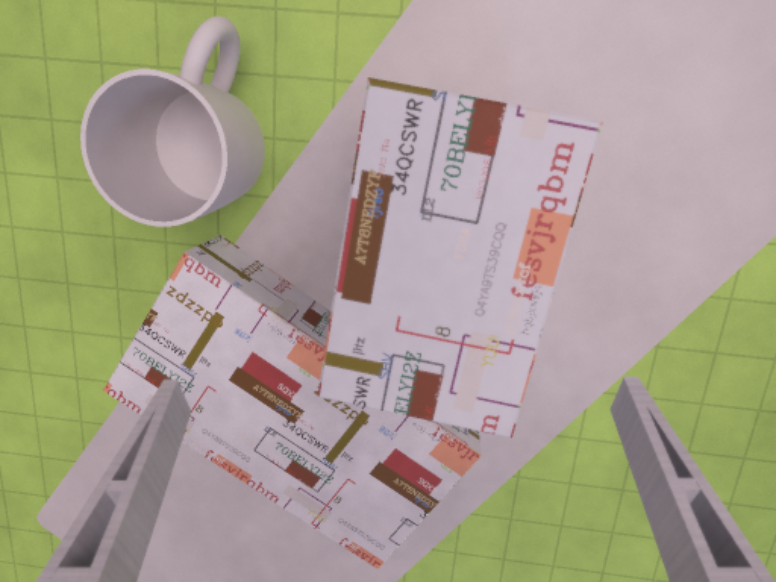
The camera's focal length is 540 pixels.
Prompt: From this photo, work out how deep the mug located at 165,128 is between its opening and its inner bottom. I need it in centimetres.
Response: 6.0

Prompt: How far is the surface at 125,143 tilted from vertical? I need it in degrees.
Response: 3

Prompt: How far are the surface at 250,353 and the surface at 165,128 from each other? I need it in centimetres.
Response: 13.7

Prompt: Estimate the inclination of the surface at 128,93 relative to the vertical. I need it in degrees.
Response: 1

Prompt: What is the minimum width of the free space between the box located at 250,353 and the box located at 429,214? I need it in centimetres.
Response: 4.1

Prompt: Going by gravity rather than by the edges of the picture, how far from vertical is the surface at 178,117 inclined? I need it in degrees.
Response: 90

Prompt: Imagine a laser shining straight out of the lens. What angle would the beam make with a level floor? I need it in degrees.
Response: 73

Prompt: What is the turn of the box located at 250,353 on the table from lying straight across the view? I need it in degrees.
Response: 35

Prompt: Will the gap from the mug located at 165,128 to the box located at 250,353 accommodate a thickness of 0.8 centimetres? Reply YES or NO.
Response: YES.

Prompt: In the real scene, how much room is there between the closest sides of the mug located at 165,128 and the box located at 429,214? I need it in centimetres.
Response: 7.3

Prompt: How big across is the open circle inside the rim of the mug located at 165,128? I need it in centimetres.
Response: 6.5

